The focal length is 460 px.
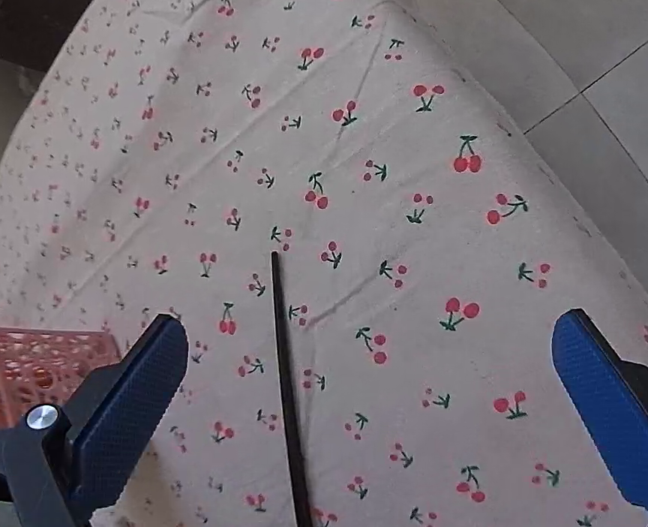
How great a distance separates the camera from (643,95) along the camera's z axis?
347mm

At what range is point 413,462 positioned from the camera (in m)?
0.19

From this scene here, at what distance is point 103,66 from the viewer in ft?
1.12

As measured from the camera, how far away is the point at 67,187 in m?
0.35

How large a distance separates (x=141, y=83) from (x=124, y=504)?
320 mm

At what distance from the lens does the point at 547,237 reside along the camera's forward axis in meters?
0.17

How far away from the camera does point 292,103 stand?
0.775 feet

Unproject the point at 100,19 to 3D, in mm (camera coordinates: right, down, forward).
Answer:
(-223, -221, 362)

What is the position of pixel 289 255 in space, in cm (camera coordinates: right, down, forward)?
(-1.7, -0.4, 23.1)

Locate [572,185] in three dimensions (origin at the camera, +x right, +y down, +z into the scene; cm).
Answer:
(23.5, -6.8, 38.9)

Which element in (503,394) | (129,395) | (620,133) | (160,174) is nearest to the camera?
(129,395)

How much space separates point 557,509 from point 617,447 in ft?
0.37

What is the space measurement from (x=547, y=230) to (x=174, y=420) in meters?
0.24

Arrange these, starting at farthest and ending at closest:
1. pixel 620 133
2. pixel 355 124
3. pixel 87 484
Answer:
1. pixel 620 133
2. pixel 355 124
3. pixel 87 484

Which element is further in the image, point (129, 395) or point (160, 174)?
point (160, 174)

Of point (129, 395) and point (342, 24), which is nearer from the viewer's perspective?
point (129, 395)

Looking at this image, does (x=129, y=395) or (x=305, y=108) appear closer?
(x=129, y=395)

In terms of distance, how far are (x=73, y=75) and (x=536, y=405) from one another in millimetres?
453

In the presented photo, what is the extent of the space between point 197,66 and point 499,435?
272 mm

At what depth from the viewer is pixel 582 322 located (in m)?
0.10

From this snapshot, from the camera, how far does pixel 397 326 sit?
199 millimetres

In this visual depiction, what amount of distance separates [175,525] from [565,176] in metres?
0.44

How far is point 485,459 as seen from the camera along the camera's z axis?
0.17m
